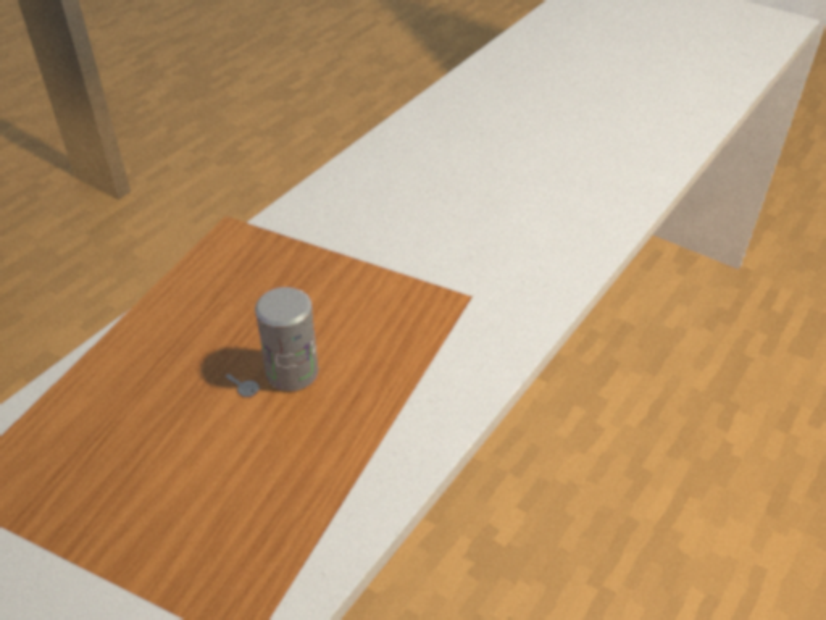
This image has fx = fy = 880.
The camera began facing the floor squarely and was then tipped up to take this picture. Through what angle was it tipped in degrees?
46°
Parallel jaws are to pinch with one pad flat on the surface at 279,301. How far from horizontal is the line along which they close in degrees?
90°
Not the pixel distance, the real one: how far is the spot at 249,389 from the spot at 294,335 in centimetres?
12 cm
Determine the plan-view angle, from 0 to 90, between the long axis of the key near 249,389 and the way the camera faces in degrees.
53°
